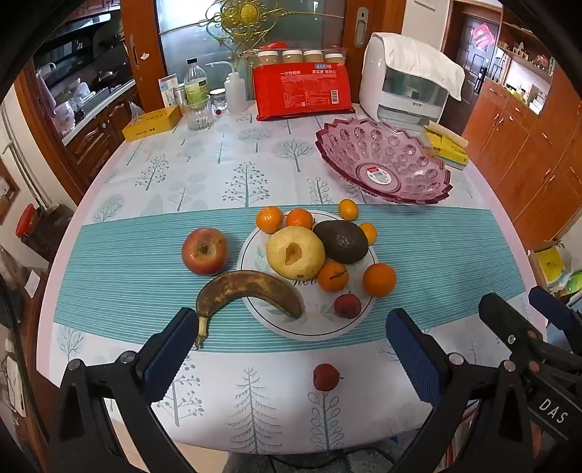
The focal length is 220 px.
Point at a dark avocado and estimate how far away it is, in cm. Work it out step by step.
Pixel: (344, 240)
Endpoints: (332, 220), (354, 262)
Apparent span = sqrt((354 - 332)**2 + (262 - 220)**2) = 47 px
Actual span ~ 6.5 cm
Depth = focal length * actual span / apparent span = 220 * 6.5 / 47 = 30.4 cm
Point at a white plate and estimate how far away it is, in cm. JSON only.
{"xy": [318, 322], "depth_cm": 27.0}
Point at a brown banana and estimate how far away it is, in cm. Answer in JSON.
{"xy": [245, 283], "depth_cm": 26.6}
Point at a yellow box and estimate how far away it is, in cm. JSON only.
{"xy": [443, 146], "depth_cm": 44.4}
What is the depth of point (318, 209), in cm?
36.9
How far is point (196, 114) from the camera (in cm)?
48.8
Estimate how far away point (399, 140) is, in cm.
43.2
